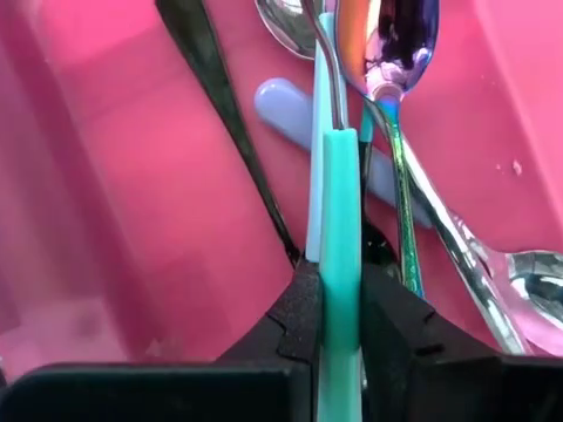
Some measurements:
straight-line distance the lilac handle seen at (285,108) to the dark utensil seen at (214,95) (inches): 1.1
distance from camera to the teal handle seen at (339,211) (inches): 3.8
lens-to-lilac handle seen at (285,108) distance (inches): 5.5
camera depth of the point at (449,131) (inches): 5.6
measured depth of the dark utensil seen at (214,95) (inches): 5.8
